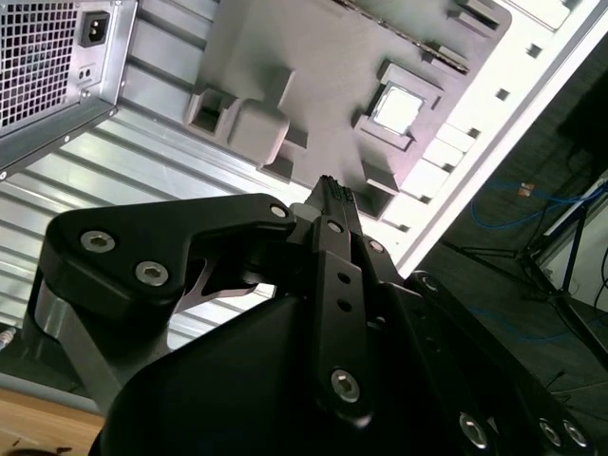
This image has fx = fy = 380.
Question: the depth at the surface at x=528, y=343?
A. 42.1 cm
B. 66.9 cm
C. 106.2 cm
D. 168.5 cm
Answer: D

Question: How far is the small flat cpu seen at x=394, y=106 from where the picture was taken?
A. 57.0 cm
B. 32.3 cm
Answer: B

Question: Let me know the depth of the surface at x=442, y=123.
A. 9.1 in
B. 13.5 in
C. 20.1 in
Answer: B

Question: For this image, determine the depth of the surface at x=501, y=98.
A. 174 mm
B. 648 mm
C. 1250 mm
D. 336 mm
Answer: D

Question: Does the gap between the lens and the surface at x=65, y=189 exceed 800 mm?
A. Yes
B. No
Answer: B

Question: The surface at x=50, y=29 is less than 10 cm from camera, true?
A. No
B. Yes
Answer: A

